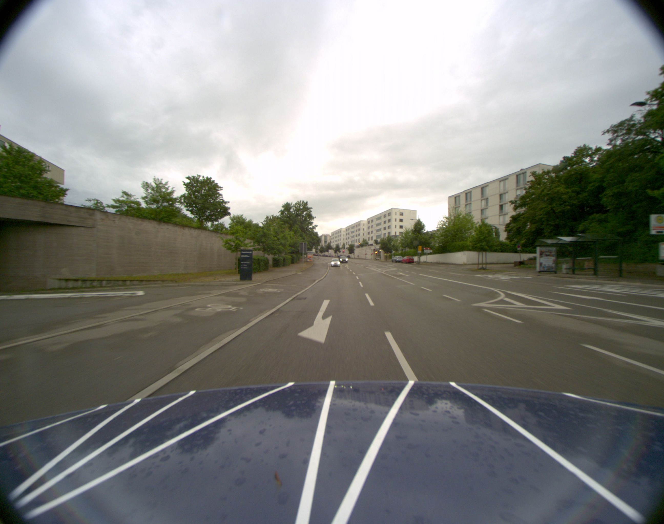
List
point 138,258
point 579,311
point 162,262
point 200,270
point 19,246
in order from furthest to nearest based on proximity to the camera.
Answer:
1. point 200,270
2. point 162,262
3. point 138,258
4. point 19,246
5. point 579,311

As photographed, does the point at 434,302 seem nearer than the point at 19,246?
Yes

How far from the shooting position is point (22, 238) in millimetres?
14580

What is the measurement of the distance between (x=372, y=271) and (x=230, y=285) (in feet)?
64.0

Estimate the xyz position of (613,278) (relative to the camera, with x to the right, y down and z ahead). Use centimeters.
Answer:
(1662, 83, 1381)

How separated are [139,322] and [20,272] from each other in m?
16.8

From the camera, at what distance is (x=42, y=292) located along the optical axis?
14200 mm

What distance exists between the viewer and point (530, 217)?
2962 cm

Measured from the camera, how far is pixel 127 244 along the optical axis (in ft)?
60.2

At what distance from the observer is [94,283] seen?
49.5 ft

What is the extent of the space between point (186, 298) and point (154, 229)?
14.7m

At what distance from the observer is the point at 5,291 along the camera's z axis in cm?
1439

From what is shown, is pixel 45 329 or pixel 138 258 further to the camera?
pixel 138 258

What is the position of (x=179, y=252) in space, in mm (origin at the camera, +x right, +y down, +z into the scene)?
(-14603, -1105, 22139)

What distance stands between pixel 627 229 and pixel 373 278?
19580 millimetres

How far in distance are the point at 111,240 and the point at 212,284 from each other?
33.6 ft

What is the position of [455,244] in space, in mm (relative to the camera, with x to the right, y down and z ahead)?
(22924, -3678, 43882)

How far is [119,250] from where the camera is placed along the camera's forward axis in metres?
17.9

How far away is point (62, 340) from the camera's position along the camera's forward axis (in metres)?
4.66

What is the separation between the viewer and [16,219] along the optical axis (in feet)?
44.8

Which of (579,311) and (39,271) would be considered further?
(39,271)

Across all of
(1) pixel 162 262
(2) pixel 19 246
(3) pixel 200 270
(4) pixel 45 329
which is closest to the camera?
(4) pixel 45 329

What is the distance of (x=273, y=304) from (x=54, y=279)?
56.2 ft
